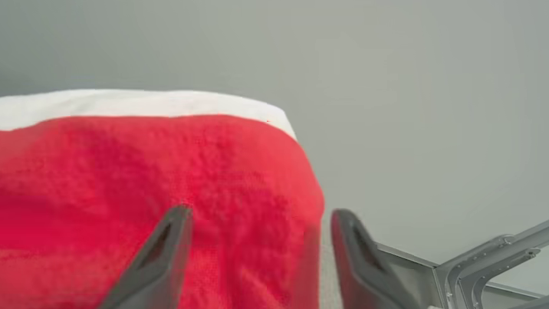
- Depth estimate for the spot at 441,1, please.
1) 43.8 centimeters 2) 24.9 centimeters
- 1
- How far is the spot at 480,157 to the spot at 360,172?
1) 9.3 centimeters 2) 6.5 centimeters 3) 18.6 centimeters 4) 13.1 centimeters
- 3
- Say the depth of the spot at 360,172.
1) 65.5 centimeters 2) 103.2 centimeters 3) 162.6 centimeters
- 1
